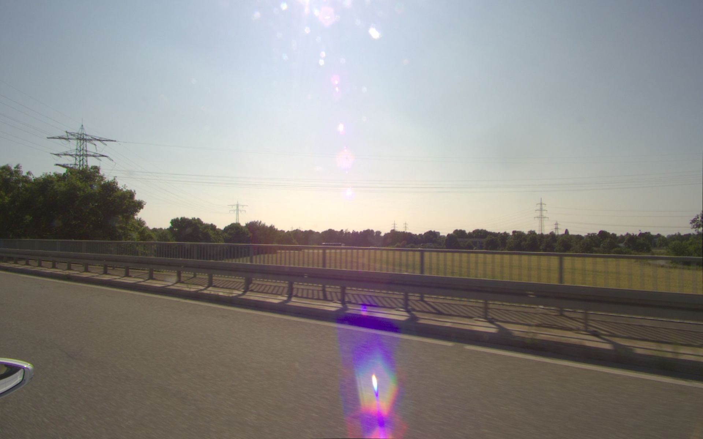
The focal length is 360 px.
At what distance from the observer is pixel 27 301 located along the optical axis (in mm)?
7571

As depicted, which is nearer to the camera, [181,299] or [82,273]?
[181,299]

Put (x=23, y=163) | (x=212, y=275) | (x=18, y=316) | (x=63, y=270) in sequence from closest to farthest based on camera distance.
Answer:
1. (x=18, y=316)
2. (x=212, y=275)
3. (x=63, y=270)
4. (x=23, y=163)

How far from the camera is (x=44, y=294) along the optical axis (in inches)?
332

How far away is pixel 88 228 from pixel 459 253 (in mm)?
24481

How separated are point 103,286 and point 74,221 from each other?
17.0 meters

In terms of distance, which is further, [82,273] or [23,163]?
[23,163]

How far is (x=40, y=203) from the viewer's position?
22640 millimetres

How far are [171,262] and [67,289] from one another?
258cm

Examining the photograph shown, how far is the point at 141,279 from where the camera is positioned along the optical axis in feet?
33.8

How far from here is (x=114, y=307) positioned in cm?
700

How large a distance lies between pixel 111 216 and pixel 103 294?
1954cm

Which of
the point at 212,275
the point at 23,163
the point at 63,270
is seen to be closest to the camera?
the point at 212,275

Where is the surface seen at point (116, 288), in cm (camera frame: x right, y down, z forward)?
(-610, 154, 931)

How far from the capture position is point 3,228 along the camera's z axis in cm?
2798

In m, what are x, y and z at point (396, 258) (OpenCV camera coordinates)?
(0.92, 0.63, 7.38)

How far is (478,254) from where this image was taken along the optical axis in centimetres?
654

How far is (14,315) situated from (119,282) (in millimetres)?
3377

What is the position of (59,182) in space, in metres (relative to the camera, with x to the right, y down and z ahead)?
(-18.05, -2.63, 22.20)

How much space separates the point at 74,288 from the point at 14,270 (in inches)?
280

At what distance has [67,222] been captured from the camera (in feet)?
72.2

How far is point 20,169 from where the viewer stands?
28560mm

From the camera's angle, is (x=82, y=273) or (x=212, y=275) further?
(x=82, y=273)
